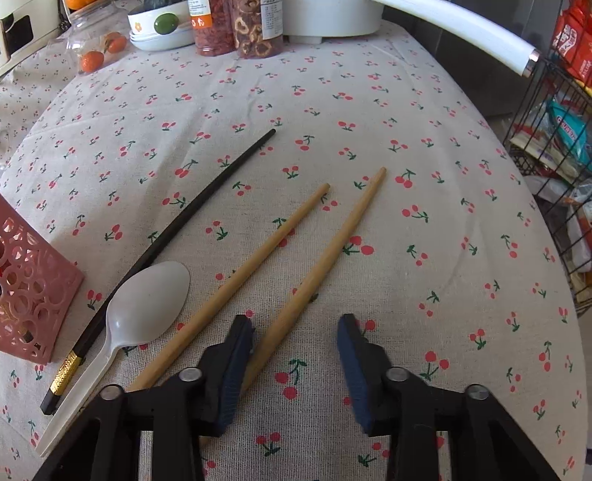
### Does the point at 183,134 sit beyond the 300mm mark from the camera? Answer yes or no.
no

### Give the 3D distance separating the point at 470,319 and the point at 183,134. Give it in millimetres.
238

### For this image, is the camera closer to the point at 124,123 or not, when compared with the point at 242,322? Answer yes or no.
no

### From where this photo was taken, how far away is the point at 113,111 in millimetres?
219

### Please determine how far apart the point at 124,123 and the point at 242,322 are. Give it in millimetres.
231

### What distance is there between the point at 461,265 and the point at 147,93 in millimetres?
329

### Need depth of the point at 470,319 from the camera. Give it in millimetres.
123

